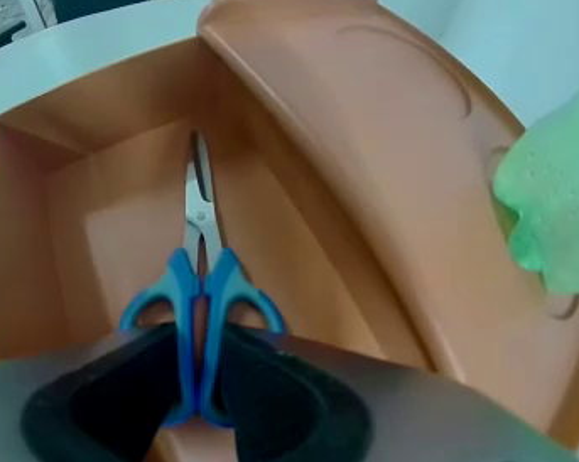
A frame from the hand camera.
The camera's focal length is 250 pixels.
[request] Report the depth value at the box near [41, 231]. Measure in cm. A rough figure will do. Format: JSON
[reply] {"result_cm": 9}
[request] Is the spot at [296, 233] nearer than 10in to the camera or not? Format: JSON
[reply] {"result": true}
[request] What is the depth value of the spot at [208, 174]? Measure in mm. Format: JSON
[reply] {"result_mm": 133}
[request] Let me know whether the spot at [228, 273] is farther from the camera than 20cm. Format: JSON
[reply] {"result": false}
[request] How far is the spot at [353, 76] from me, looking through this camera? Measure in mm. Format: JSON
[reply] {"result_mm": 108}
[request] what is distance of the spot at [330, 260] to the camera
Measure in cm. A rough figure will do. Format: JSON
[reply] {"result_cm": 13}
